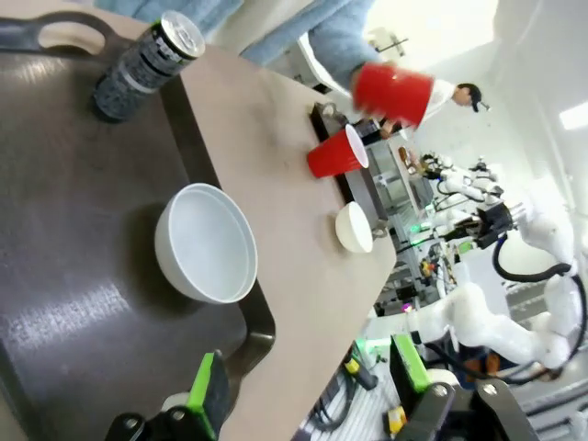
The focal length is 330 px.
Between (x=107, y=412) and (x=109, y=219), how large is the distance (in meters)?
0.159

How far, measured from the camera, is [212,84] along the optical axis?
1.537 feet

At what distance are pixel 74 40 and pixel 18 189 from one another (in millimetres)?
175

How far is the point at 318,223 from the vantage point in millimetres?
642

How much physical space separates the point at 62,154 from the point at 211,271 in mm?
182

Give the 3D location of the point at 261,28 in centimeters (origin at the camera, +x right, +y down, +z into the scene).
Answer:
(-6.1, -37.4, 55.4)

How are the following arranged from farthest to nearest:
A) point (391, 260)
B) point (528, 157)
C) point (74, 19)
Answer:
point (528, 157) → point (391, 260) → point (74, 19)

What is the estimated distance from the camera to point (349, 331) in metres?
0.613

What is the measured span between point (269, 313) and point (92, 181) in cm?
23.8

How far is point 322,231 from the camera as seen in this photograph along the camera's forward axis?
0.643m

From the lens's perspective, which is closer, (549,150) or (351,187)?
(351,187)

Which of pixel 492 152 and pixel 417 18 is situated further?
pixel 492 152

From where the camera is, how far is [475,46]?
2892mm

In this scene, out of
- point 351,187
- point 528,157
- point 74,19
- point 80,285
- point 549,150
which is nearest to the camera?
point 80,285

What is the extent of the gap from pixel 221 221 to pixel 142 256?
0.312ft

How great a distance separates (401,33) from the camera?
10.493 feet

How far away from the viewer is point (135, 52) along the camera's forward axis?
0.741 feet

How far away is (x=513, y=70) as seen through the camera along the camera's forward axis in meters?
2.815

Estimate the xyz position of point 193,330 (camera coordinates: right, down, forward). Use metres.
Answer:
(-0.096, 0.100, 0.300)

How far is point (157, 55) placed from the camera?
0.223m

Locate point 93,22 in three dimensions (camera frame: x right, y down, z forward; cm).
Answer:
(-20.9, -21.1, 25.6)

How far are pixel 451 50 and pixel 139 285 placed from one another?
392.3 centimetres

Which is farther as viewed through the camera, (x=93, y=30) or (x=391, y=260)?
(x=391, y=260)
